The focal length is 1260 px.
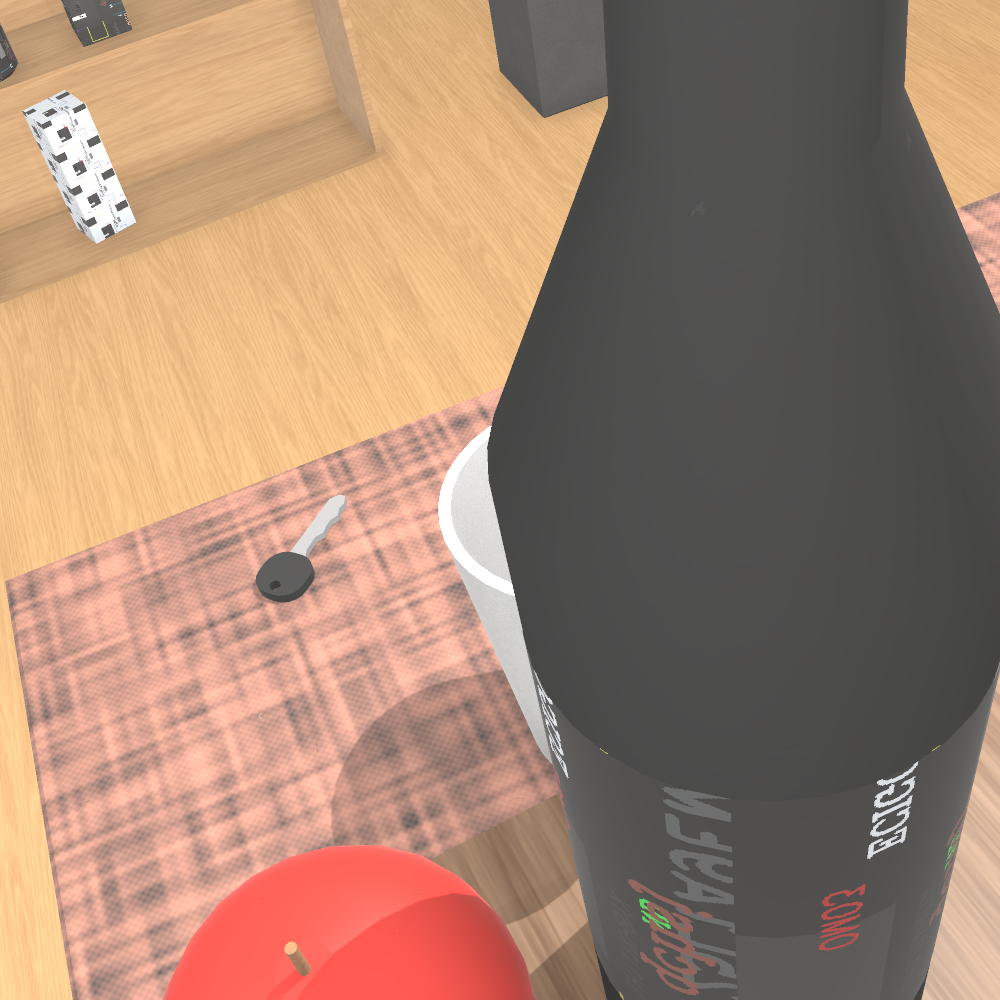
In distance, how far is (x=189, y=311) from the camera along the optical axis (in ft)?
5.651

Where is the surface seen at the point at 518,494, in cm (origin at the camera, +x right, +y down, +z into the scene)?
(0.2, -0.1, 16.6)

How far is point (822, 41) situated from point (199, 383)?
1.553 meters

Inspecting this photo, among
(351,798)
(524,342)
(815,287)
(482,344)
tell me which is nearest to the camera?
(815,287)

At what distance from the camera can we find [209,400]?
5.202 feet

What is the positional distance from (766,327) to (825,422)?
13mm

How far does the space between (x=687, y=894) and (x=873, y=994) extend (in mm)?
58

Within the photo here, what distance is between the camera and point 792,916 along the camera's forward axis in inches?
8.00

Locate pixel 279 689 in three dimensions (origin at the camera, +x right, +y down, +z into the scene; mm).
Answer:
(-69, 59, 391)

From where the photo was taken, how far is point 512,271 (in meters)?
1.674

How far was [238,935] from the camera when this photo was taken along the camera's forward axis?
0.257 meters

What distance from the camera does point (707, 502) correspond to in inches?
5.70

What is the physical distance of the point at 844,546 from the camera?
0.145 meters

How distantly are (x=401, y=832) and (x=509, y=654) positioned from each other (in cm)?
7.5

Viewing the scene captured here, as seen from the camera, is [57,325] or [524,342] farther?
[57,325]

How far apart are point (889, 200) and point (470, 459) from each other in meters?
0.187

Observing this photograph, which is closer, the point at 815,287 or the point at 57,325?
the point at 815,287

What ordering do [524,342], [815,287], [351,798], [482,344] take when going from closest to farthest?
[815,287]
[524,342]
[351,798]
[482,344]

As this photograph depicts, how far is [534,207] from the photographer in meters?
1.767

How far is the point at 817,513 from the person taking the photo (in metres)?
0.143

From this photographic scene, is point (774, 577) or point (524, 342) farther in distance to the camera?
point (524, 342)

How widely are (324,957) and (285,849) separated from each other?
10.8 cm

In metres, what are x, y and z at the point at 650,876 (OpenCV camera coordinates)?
(0.025, 0.062, 0.207)
